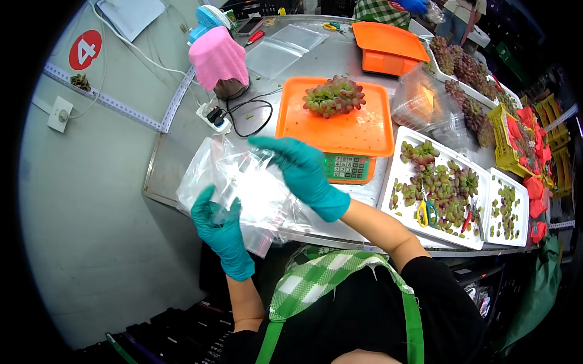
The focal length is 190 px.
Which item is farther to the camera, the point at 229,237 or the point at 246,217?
the point at 246,217

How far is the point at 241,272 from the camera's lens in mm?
270

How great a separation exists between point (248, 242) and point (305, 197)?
342 mm

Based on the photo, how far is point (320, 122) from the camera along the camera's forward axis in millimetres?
455

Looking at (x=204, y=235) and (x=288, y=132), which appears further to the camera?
(x=288, y=132)

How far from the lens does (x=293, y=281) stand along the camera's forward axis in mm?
241

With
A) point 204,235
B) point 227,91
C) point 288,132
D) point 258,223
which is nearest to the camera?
point 204,235

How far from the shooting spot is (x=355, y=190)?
21.01 inches

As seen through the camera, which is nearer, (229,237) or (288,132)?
(229,237)

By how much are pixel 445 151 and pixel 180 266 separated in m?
1.52

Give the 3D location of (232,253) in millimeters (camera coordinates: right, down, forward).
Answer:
(-106, 100, 251)

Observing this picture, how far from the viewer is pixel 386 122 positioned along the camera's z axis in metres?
0.44

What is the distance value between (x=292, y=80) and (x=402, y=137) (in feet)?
1.24

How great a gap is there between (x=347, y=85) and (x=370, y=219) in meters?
0.31

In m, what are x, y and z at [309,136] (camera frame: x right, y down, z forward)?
(0.013, -0.125, 0.451)

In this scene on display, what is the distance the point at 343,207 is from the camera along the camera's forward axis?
263mm

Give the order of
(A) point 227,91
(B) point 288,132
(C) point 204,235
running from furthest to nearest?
(A) point 227,91 → (B) point 288,132 → (C) point 204,235

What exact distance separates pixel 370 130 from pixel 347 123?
0.204 ft

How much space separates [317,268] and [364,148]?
0.31 metres

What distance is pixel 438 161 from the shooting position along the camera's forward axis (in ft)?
1.72

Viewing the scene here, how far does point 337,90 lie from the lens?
1.289ft

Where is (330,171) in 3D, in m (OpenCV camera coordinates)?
(0.070, -0.041, 0.500)

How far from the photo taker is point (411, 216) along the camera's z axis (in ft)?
1.61
